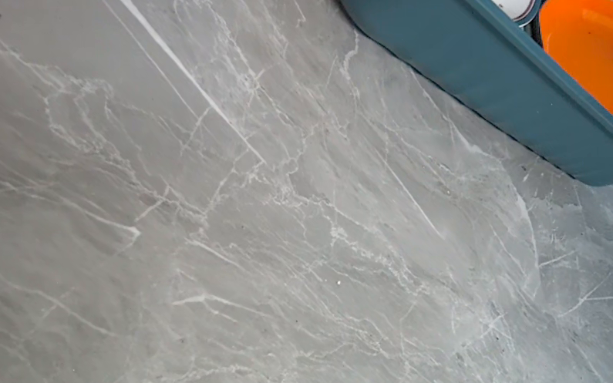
* **the surface at x=425, y=239 to the surface at x=560, y=214 dist:** 183 millimeters
* **the surface at x=535, y=230 distance from lens:** 385 millimeters
* **front-most of the surface at x=507, y=192, the surface at x=147, y=73:** the surface at x=147, y=73
* **the surface at x=560, y=214 z-depth:** 418 millimeters
